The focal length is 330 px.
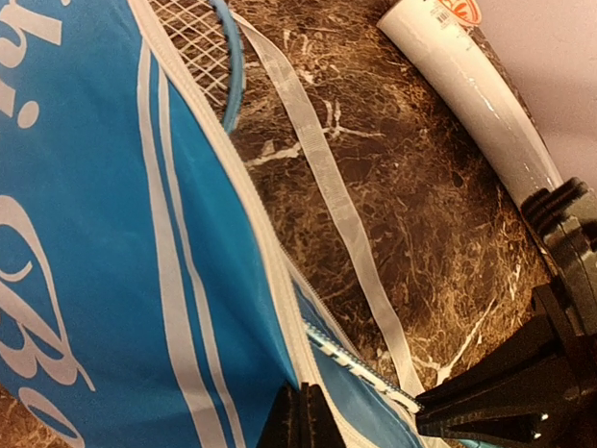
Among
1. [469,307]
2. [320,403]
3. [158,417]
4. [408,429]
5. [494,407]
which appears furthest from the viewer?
[469,307]

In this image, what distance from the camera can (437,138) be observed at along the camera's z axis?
0.290 metres

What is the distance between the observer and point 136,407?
0.435ft

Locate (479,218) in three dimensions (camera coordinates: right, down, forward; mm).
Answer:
(179, -5, 293)

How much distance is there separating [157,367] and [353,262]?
14.1 centimetres

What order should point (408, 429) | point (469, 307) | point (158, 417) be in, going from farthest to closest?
1. point (469, 307)
2. point (408, 429)
3. point (158, 417)

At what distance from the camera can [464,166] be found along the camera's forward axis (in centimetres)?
30.0

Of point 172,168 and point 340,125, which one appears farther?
point 340,125

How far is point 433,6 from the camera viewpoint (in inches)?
9.45

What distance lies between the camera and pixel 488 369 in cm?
12.6

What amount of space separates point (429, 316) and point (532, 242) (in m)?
0.212

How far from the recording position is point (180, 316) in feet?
0.479

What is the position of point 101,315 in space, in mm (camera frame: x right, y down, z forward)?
(-98, 46, 139)

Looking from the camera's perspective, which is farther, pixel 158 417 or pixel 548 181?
pixel 548 181

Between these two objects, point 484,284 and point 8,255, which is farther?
point 484,284

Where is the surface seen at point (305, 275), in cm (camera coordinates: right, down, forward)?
(0.4, 3.2, 20.6)

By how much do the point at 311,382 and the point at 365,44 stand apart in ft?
0.959

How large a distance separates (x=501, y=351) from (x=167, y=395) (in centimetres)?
16.1

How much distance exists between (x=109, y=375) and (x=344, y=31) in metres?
0.321

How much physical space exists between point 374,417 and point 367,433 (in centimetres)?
1.2

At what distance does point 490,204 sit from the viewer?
308 millimetres

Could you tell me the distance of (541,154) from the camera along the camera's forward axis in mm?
273

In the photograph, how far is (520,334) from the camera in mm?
125
